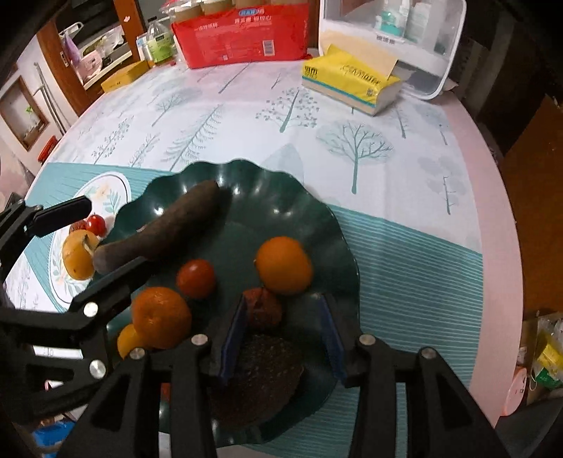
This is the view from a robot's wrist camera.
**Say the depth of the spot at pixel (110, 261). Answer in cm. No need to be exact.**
14

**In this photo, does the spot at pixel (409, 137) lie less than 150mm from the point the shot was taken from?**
No.

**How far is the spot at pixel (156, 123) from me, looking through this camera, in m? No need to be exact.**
0.27

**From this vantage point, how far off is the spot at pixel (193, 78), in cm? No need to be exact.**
34

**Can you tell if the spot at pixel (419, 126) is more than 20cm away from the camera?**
Yes.

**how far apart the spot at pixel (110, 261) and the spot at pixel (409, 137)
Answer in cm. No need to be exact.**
37

